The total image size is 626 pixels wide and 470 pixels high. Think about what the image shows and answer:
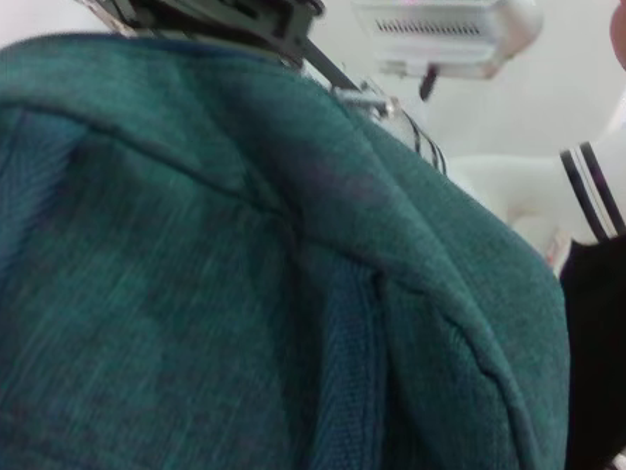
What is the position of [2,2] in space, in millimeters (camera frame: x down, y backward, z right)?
(-202, -746, -269)

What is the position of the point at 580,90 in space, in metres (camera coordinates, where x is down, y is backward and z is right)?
(-0.273, -1.615, 0.504)

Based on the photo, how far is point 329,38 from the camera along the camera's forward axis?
1.589 m

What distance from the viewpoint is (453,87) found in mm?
1596

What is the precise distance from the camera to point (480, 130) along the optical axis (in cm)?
160.8

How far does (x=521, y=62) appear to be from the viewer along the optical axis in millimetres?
1600

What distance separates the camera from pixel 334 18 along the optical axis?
1585mm

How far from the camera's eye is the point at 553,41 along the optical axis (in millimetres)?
1598

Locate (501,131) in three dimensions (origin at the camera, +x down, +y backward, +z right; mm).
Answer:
(-195, -1612, 355)

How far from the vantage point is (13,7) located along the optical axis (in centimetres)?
76.5

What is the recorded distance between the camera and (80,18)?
0.886 metres

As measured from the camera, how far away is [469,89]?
1.597 m
